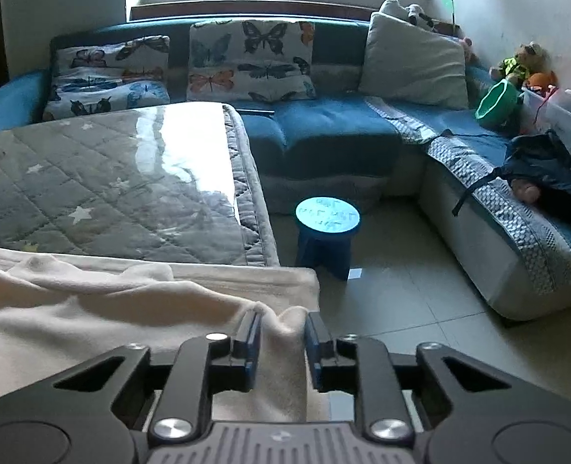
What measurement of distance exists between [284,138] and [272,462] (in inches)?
51.75

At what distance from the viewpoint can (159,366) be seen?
0.082 metres

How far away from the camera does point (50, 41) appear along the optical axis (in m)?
1.487

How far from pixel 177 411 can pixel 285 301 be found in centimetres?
15.9

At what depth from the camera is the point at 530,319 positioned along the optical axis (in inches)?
39.69

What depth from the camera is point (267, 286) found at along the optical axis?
226 millimetres

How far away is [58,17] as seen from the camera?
1.458 meters

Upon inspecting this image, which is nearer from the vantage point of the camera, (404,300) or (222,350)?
(222,350)

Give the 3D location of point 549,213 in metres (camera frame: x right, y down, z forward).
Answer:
(0.816, -0.058, 0.932)

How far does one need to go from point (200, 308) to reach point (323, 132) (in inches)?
47.48

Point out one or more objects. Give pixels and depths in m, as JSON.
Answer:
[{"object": "small blue stool", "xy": [327, 230], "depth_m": 1.069}, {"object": "green bowl", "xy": [498, 101], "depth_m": 1.367}, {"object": "blue corner sofa", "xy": [331, 126], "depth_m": 1.350}, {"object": "dark bag", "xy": [550, 173], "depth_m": 0.947}, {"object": "cover", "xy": [82, 185], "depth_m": 0.325}]

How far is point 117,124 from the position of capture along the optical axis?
45.8 centimetres

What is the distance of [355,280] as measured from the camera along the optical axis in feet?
3.895

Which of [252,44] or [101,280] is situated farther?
[252,44]

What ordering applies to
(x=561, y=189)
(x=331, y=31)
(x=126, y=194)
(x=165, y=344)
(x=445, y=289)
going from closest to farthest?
(x=165, y=344) → (x=126, y=194) → (x=561, y=189) → (x=445, y=289) → (x=331, y=31)

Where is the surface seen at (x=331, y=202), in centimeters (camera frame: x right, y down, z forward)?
(14.6, -9.3, 118.4)

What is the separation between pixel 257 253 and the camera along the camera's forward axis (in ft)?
0.848

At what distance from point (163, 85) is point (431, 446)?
5.864 ft
